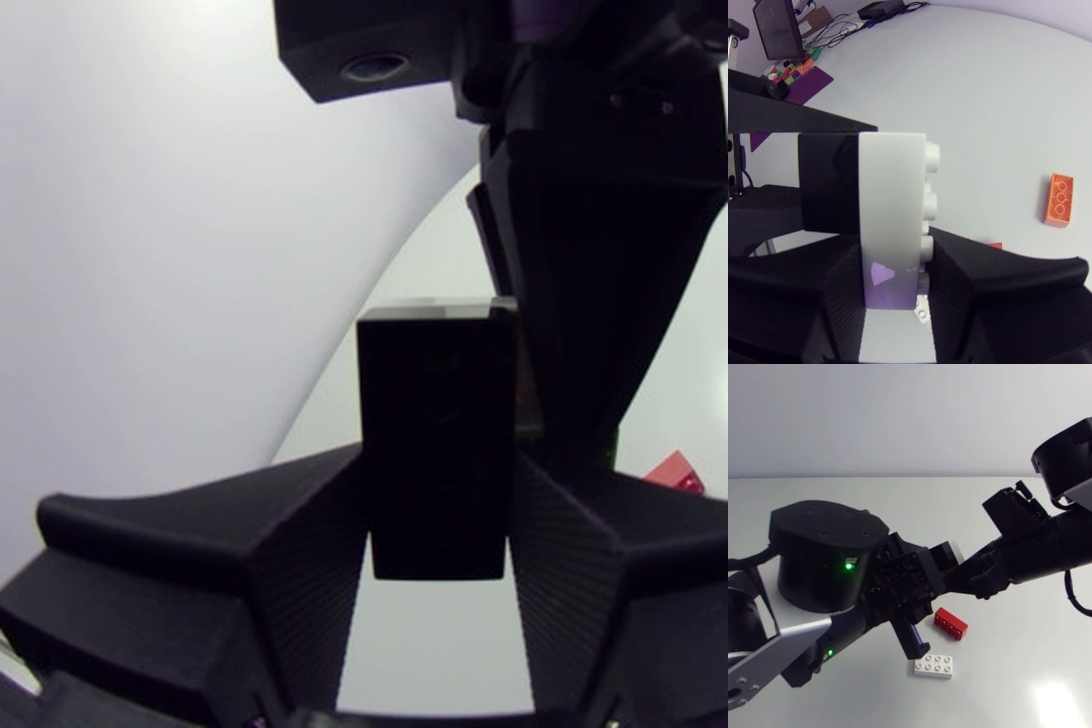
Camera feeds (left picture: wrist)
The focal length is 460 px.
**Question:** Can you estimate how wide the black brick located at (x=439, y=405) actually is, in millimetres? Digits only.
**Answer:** 29

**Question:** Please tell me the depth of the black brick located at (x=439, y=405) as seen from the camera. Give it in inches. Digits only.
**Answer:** 3.5

